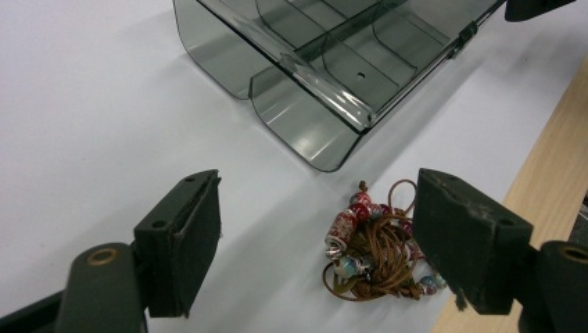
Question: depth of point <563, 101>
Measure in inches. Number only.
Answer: 10.4

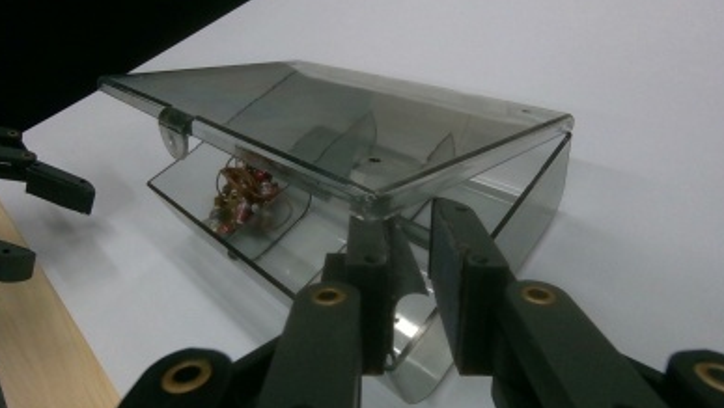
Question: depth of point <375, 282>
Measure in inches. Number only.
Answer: 3.0

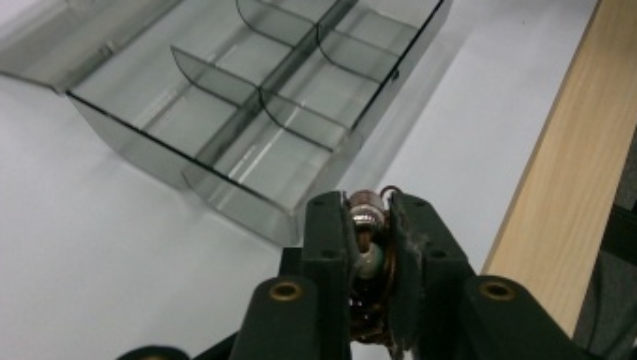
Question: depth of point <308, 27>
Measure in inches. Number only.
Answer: 9.8

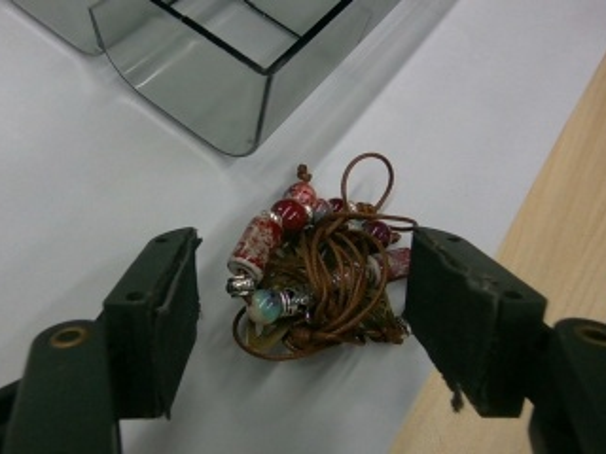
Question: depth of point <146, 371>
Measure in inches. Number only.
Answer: 2.5

